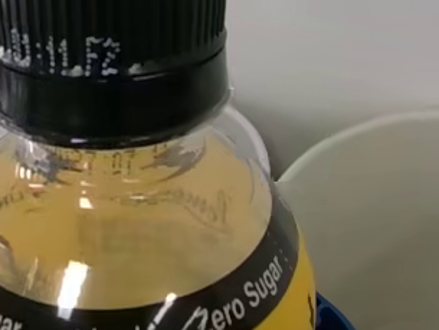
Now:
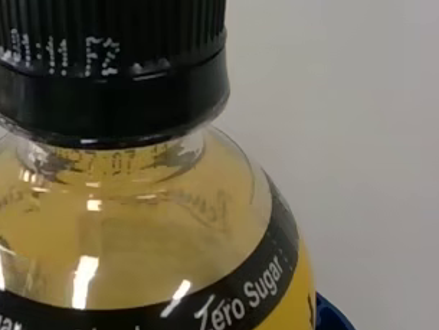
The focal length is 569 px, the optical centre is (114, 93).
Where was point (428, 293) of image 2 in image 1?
out of view
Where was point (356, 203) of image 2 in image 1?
out of view
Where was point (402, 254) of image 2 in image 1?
out of view
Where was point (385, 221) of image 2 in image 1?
out of view
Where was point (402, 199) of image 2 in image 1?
out of view
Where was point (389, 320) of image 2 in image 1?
out of view
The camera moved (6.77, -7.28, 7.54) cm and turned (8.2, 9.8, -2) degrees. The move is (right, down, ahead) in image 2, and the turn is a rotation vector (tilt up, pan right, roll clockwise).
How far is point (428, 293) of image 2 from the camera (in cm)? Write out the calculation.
In image 1: out of view, so can't triangulate
Depth: about 27.4 cm
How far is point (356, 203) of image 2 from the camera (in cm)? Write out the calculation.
In image 1: out of view, so can't triangulate
Depth: about 26.5 cm
